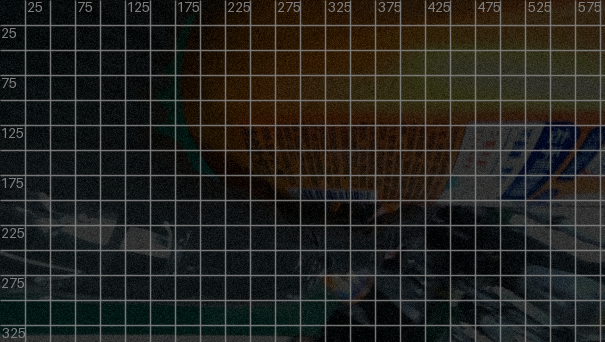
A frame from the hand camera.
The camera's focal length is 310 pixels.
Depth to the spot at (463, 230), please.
I'd say 1.55 metres.
